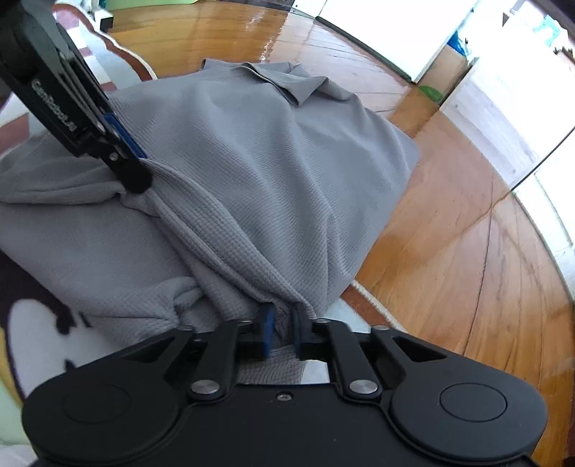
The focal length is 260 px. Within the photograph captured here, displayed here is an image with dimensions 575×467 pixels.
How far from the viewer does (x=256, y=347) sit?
9.2 cm

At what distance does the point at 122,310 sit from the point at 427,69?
1.27m

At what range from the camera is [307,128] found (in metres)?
0.29

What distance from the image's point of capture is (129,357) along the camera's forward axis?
0.07 metres

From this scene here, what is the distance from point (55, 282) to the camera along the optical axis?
0.12 meters

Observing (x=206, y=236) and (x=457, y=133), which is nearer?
(x=206, y=236)

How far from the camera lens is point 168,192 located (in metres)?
0.14

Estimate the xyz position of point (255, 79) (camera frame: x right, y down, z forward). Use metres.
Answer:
(-0.033, -0.230, 0.316)

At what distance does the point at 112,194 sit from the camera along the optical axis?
14.2 centimetres

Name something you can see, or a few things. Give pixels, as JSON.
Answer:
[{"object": "shirt", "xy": [270, 172]}]

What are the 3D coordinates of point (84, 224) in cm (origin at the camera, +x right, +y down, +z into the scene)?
(-11.9, -1.5, 13.3)

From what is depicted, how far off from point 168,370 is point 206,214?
0.09 meters

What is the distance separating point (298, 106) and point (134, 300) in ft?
1.00

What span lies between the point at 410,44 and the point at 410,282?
1.17m

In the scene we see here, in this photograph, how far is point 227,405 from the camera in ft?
0.17

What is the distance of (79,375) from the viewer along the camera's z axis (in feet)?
0.17

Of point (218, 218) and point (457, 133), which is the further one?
point (457, 133)

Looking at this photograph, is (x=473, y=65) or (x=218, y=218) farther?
(x=473, y=65)
